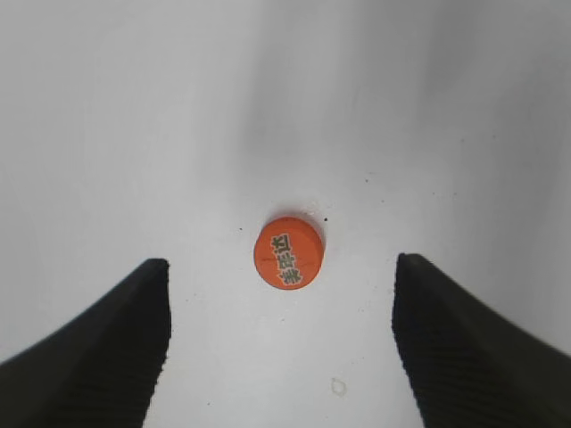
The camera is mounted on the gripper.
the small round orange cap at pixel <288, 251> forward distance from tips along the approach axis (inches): 2
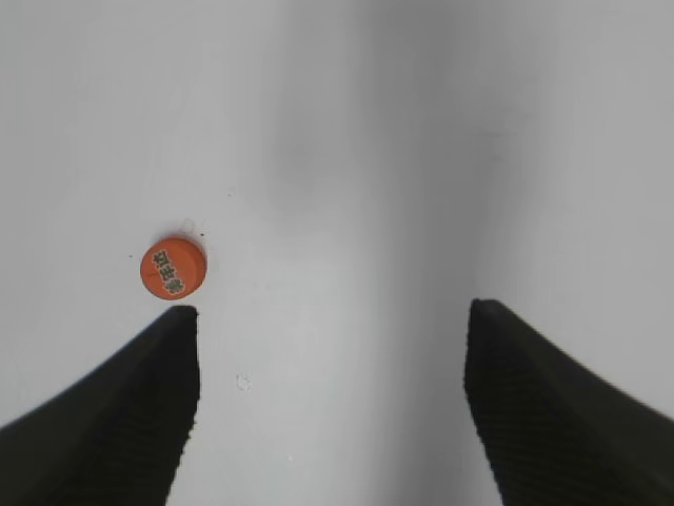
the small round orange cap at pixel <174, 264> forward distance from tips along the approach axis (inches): 5
